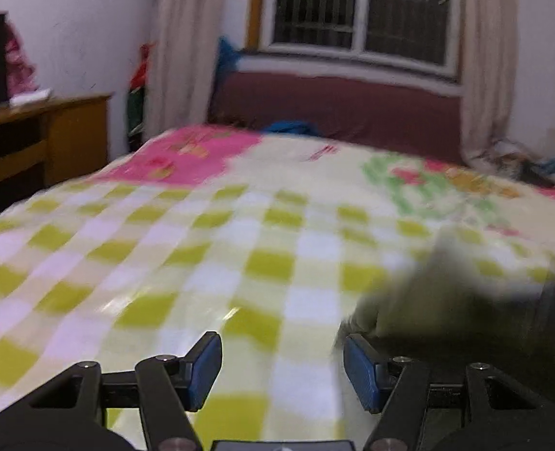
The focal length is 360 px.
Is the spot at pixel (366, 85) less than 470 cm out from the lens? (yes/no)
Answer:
Yes
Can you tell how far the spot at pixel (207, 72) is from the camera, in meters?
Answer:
Around 2.115 m.
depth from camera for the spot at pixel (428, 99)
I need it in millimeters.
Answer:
About 2000 mm from the camera.
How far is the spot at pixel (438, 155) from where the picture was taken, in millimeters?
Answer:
The camera is 2048 mm from the spot at pixel (438, 155).
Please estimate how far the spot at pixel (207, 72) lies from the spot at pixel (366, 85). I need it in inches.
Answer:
I'd say 39.0 in.
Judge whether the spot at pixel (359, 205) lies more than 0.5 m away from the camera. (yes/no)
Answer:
Yes
